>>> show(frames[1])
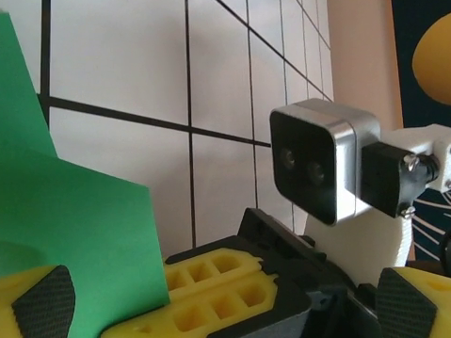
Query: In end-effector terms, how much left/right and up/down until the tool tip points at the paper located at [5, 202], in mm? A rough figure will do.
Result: left: 58 millimetres / up: 16 millimetres
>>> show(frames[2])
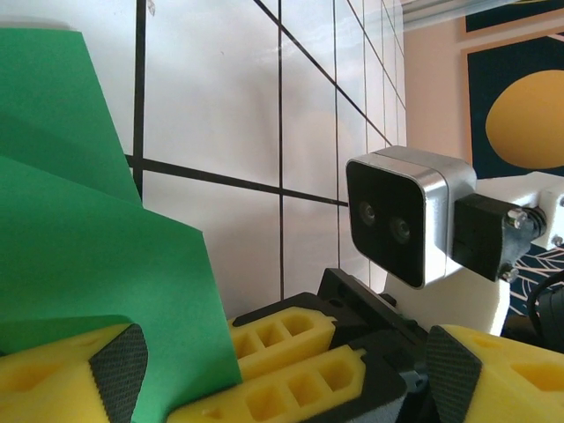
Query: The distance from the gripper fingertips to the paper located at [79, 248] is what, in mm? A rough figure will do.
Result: roughly 56 millimetres
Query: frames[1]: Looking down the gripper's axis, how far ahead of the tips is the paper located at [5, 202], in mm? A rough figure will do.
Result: roughly 12 millimetres
